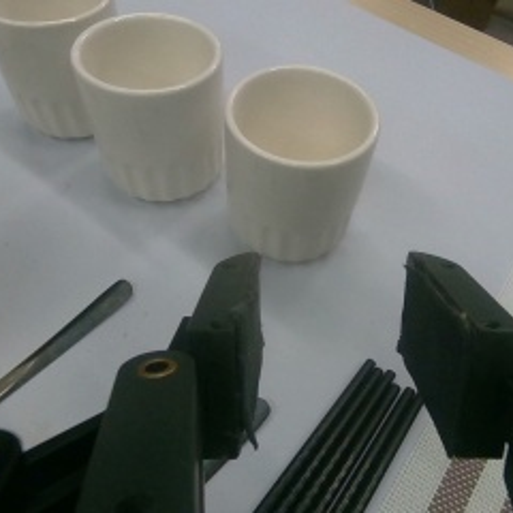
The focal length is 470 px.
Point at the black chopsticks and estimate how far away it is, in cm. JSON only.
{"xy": [349, 441], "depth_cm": 17.7}
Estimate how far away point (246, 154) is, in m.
0.17
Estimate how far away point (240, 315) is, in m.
0.08
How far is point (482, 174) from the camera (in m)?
0.28
